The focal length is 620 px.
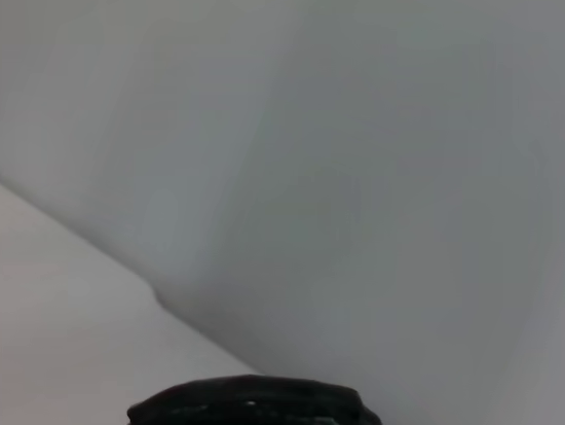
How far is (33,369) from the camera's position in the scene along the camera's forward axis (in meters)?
0.444

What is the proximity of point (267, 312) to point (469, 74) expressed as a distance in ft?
0.873

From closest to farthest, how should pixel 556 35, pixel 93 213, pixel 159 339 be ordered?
pixel 556 35 → pixel 159 339 → pixel 93 213

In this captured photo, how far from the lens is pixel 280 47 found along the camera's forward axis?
54.7cm

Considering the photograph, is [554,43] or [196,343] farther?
[196,343]

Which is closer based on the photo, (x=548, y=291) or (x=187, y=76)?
(x=548, y=291)

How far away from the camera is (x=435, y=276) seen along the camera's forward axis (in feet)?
1.553

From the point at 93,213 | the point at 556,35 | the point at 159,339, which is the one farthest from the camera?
the point at 93,213

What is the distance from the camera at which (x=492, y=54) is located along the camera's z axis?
0.443m

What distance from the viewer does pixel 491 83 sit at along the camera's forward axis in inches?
17.47

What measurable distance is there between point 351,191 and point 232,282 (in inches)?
6.09

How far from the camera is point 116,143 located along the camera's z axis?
2.229 ft

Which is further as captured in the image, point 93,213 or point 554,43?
point 93,213

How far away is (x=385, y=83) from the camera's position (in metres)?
0.491

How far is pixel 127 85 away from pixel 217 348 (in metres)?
0.297

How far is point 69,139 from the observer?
727 millimetres

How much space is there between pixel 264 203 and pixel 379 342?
0.160m

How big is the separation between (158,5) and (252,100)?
15.6cm

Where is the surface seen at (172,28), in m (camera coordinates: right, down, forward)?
(-0.109, -0.182, 0.623)

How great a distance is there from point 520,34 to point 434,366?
0.246 metres

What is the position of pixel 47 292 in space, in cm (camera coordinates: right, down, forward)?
(-21.2, 7.2, 56.0)

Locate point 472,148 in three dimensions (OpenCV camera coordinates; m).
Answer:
(0.136, -0.046, 0.453)

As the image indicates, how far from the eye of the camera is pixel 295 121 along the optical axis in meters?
0.541
